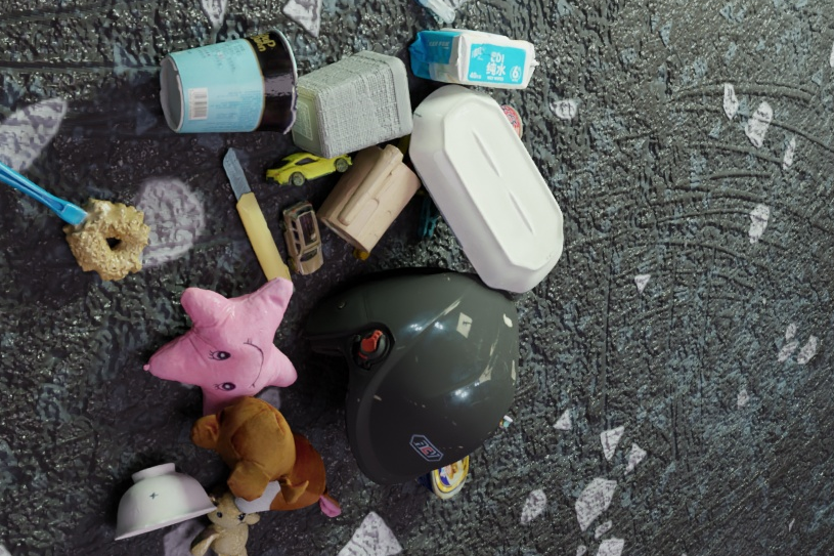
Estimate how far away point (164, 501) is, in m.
1.034
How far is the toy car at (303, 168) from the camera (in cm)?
107.1
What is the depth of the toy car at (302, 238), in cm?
110.4
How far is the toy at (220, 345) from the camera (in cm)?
106.2
